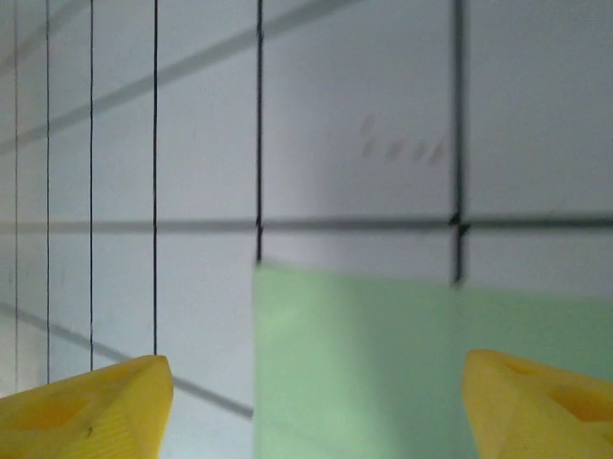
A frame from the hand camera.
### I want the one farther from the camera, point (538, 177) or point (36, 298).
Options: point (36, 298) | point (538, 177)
point (36, 298)

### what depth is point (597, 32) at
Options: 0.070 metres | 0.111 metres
0.111 metres

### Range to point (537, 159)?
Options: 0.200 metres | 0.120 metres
0.120 metres

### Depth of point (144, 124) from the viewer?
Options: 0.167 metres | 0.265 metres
0.265 metres

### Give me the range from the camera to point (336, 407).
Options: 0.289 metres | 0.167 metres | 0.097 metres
0.167 metres

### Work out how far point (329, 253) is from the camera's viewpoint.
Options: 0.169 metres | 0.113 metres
0.169 metres

